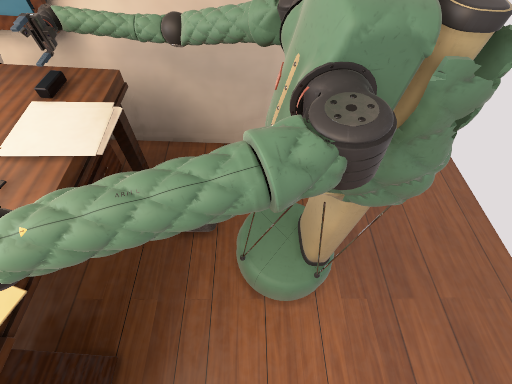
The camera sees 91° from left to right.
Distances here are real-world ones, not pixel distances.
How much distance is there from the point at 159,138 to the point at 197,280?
1.129 metres

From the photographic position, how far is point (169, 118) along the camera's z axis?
1.781 meters

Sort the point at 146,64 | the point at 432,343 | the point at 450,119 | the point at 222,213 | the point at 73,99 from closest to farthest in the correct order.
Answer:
the point at 222,213
the point at 450,119
the point at 73,99
the point at 432,343
the point at 146,64

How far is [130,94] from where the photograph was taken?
162.0 cm

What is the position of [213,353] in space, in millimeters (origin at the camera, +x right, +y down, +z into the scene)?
(-202, 767, 1201)

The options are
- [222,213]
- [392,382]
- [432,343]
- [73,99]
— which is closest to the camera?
[222,213]

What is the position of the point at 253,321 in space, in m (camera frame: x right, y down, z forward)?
(-0.013, 0.660, 1.289)

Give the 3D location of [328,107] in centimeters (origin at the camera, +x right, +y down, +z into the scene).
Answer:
(10.6, -12.4, 37.0)

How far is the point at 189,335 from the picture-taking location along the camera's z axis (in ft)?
4.058

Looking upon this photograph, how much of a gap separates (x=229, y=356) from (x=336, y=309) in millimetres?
593

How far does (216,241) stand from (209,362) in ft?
1.980

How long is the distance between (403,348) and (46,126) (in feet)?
5.973

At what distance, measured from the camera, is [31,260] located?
312mm

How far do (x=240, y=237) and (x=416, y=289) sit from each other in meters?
1.043

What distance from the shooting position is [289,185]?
34.2 centimetres

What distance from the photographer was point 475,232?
1.669 metres

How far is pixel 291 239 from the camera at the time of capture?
1320 mm

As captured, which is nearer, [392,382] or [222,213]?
[222,213]

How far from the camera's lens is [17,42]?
1352 mm

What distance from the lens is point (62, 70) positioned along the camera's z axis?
1093 millimetres

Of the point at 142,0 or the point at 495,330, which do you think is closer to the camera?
the point at 142,0

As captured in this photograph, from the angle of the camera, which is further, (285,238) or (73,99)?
(285,238)

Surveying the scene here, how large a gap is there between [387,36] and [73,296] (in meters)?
1.655
